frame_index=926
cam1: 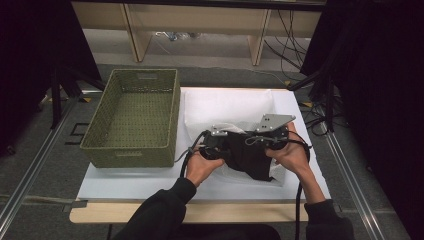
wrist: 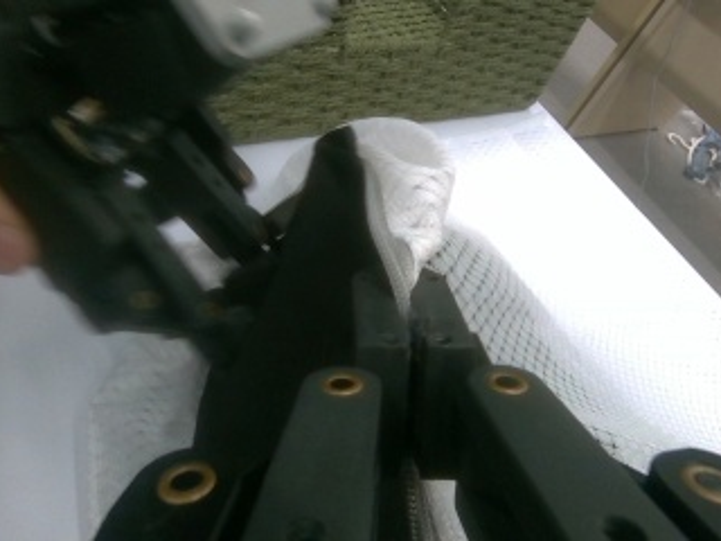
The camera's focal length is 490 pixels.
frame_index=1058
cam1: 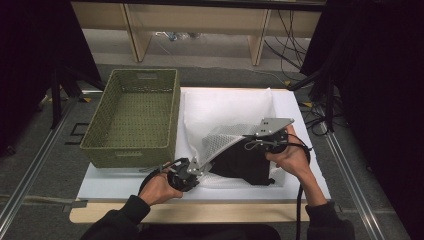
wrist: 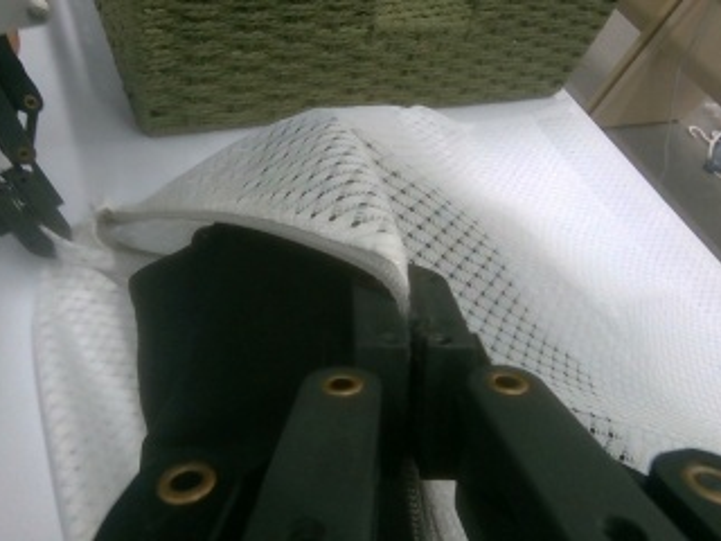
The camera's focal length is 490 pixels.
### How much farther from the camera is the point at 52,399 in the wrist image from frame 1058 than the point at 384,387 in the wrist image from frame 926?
0.130 m.

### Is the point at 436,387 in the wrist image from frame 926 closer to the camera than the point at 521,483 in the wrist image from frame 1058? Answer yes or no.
No.

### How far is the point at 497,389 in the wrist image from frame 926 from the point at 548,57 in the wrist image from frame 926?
0.440 m.

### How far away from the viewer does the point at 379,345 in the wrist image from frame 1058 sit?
0.080 m.

